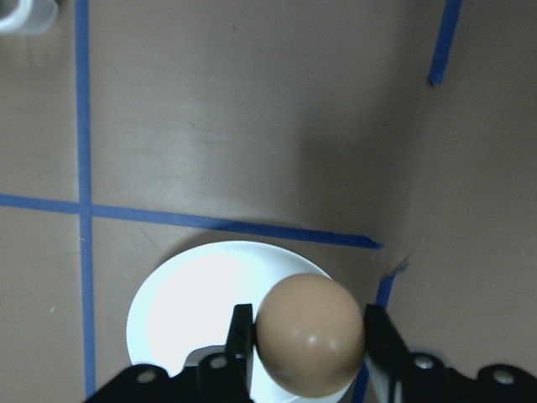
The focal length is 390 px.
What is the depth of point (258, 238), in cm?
29.5
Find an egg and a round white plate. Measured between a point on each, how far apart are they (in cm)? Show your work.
Egg: pixel (310, 333), depth ≈ 12.8 cm
Round white plate: pixel (192, 310), depth ≈ 30.9 cm
Gap across the image ≈ 8.7 cm
Depth gap = 30.9 - 12.8 = 18.1 cm
Total distance = √(gap across the image² + depth gap²) = √(8.7² + 18.1²) = 20.1 cm
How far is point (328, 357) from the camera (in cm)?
12.6
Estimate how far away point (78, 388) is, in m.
0.348
